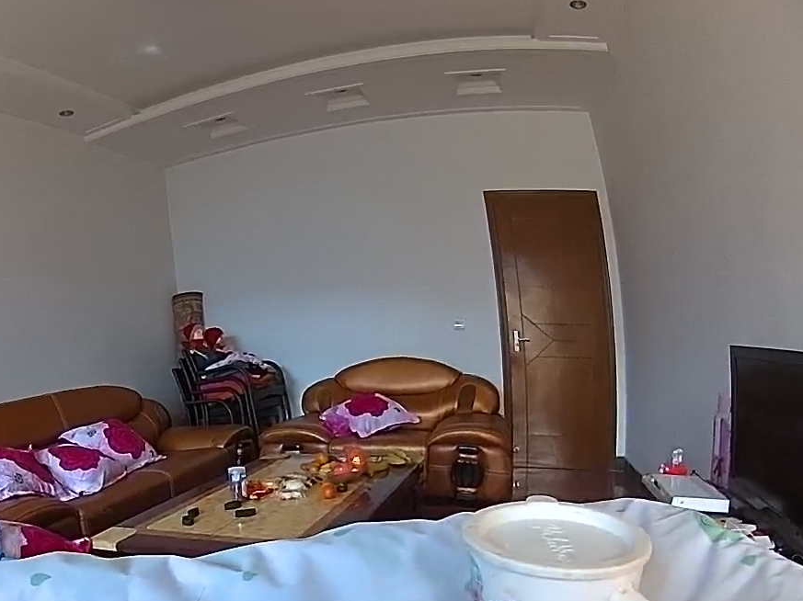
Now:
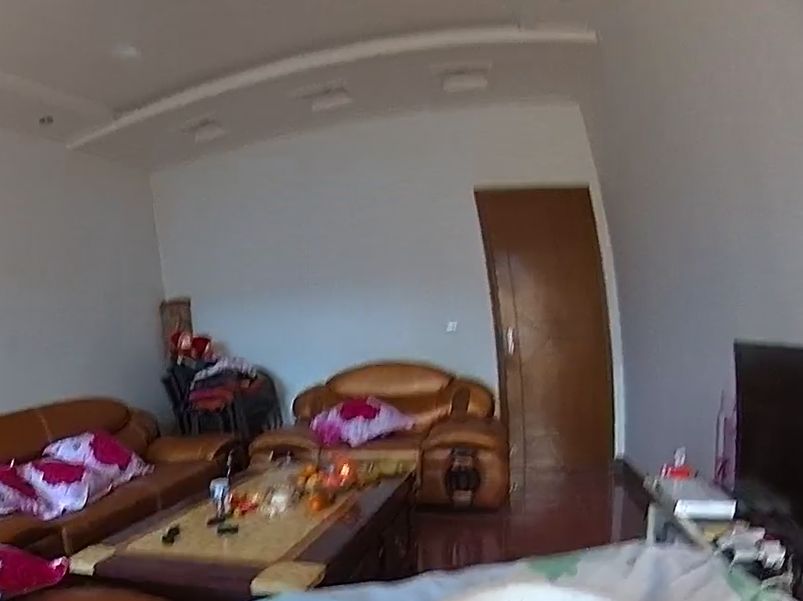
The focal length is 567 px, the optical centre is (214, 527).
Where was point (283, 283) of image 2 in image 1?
[294, 279]
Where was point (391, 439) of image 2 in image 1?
[398, 433]
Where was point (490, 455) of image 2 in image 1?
[494, 451]
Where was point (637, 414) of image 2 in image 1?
[638, 416]
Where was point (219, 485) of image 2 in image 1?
[236, 471]
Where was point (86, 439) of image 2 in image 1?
[100, 427]
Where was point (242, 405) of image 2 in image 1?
[252, 398]
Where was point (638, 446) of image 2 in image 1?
[638, 446]
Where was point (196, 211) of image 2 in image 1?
[210, 207]
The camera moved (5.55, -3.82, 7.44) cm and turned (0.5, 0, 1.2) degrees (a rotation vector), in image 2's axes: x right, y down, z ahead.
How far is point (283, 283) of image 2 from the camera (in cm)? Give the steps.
Same point in image 1: (294, 279)
Lens distortion: too large to triangulate
Estimated depth: about 405.7 cm
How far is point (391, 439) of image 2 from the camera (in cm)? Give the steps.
Same point in image 1: (398, 433)
Lens distortion: too large to triangulate
Estimated depth: about 319.9 cm
